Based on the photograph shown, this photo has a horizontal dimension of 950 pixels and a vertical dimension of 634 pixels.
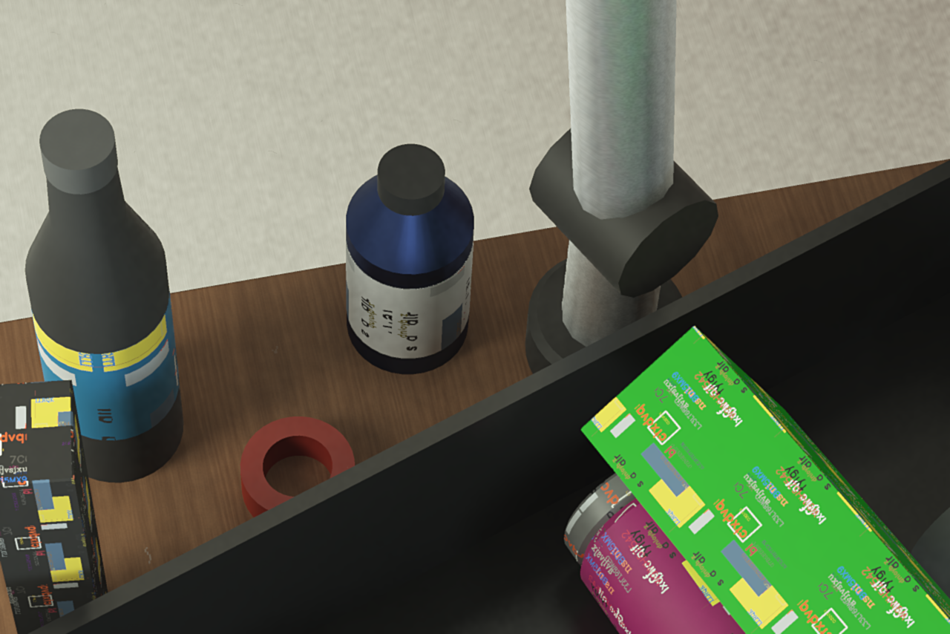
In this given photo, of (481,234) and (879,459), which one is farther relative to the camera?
(481,234)

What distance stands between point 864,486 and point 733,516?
0.779ft

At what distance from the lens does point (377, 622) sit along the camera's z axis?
1279 millimetres

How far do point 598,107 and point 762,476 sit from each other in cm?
16.5

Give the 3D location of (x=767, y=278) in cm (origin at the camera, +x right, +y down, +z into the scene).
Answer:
(12.8, -1.7, 125.1)

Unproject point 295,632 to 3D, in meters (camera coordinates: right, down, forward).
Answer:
(-0.080, 0.140, 1.266)

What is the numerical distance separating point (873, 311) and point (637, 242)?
0.585 ft

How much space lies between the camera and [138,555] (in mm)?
1296

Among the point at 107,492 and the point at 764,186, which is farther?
the point at 764,186

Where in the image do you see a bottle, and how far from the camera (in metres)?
(409, 263), 1.275 metres

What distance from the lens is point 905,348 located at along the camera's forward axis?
4.477 feet

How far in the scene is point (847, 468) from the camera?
52.31 inches

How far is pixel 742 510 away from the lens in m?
1.10

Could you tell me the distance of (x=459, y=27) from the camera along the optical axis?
240.9 centimetres

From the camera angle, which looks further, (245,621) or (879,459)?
(879,459)

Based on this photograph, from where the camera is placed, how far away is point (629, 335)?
4.021ft

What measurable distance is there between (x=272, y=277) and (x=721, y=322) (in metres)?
0.24

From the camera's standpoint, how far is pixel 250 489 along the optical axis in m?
1.29
